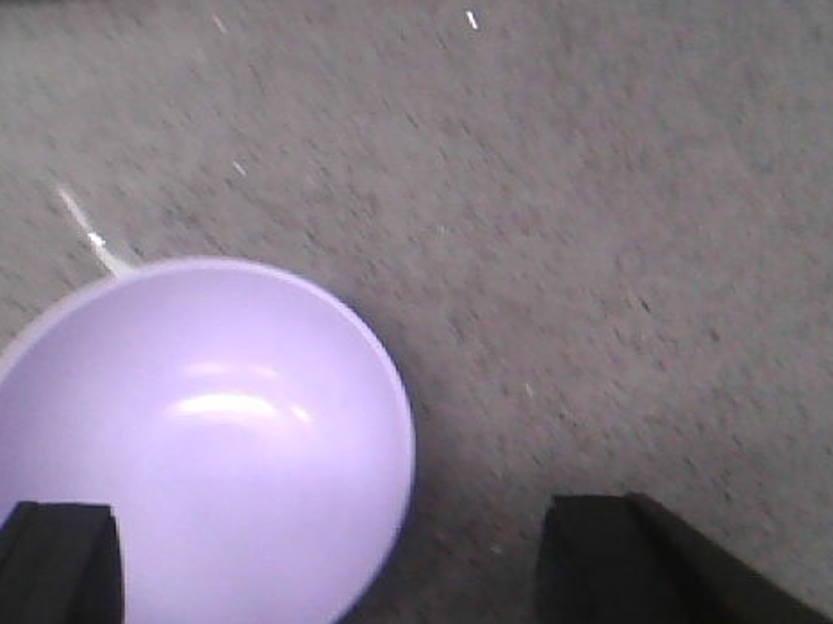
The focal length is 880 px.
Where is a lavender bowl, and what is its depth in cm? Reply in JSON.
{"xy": [213, 398], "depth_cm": 30.3}
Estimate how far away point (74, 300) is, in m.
0.281
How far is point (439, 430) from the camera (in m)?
0.317
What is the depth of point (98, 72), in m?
0.400
